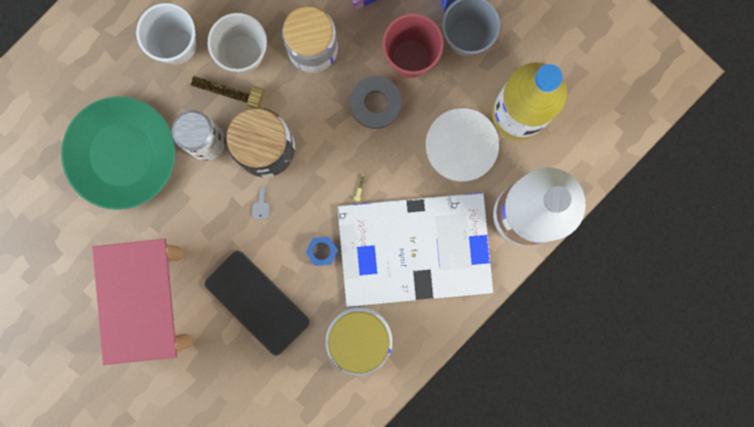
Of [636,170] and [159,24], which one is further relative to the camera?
[636,170]

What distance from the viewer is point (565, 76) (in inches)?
66.63

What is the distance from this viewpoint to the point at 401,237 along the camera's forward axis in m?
1.668

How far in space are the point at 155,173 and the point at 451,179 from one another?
1.350 feet

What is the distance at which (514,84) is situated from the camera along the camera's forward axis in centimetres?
148.7

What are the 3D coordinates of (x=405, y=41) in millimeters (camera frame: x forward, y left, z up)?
(1691, -39, 241)

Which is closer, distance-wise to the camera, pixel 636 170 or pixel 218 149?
pixel 218 149

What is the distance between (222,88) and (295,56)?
0.135 meters

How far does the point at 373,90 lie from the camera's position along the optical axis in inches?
65.83

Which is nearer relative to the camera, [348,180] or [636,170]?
[348,180]

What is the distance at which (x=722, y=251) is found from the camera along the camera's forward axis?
2.549 meters

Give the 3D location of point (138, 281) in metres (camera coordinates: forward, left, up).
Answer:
(1.541, 0.305, -0.087)

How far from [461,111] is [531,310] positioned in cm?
94.7

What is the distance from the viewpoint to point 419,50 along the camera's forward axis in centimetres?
169.0

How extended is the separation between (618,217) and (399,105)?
1.016 meters

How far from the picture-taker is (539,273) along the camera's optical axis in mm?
2546

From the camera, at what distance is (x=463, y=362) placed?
99.83 inches
